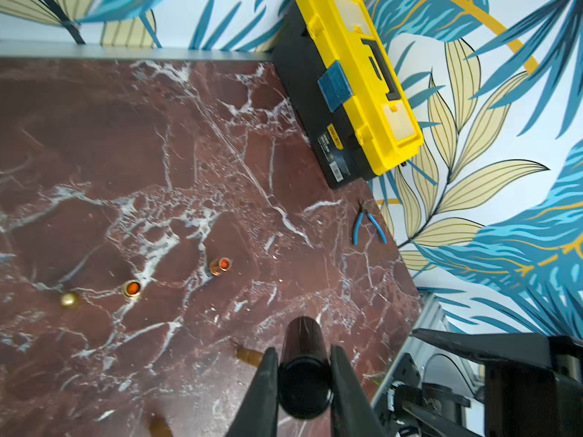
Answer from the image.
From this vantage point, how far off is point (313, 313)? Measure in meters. 0.466 m.
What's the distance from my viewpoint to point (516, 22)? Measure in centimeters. 41.1 cm.
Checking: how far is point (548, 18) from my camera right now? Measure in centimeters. 38.5 cm.
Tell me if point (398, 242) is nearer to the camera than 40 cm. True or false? False.
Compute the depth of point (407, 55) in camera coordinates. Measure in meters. 0.550 m.
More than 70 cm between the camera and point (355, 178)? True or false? False.
